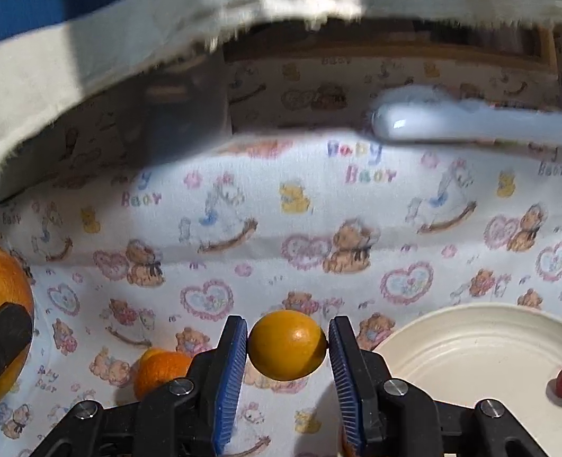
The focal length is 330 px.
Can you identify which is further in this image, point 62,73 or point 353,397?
point 62,73

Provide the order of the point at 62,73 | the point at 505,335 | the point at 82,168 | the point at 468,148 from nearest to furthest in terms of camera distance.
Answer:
1. the point at 62,73
2. the point at 468,148
3. the point at 505,335
4. the point at 82,168

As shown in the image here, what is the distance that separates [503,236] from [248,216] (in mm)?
169

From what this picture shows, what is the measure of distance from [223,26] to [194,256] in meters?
0.136

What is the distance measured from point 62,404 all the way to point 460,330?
1.009 feet

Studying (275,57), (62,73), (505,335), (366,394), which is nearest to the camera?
(366,394)

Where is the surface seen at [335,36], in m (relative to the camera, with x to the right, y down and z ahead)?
(0.052, -0.187, 0.273)

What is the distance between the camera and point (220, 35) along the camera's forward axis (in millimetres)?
98

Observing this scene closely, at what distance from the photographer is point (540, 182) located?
0.163 meters

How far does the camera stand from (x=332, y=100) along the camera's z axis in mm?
248

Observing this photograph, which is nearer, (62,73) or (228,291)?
(62,73)

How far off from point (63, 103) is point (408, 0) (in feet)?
0.701

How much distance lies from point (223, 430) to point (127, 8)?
0.171 metres

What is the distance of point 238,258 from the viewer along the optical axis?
0.637 ft

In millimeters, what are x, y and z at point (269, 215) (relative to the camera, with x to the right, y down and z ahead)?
(-6, -7, 180)

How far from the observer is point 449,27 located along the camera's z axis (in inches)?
14.43

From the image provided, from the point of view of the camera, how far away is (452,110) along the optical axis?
15.4 centimetres

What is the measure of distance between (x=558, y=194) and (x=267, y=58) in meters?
0.262

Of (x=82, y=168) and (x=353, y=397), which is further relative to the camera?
(x=82, y=168)

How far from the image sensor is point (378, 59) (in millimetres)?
262

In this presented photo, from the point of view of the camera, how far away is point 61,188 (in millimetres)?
191

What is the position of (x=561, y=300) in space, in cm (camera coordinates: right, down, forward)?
(22.8, 5.6, 18.7)

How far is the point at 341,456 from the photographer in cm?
12.4
